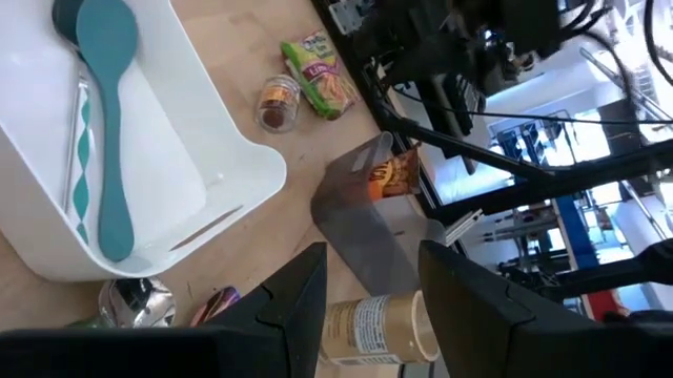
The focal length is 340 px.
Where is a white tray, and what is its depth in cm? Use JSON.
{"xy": [200, 174], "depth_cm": 27.2}
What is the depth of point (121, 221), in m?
0.212
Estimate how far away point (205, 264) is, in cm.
26.0
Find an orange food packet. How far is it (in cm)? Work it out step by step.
Position in the image: (393, 176)
Edge pixels: (369, 177), (419, 168)
Apparent size = √((419 − 369)² + (177 − 168)²) = 51 px
Physical size ≈ 5.3 cm
Distance from the camera = focal length × physical size / apparent size = 340 × 5.3 / 51 = 35.3 cm
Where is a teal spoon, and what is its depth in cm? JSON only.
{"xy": [106, 19], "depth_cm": 22.5}
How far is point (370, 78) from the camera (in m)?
0.607
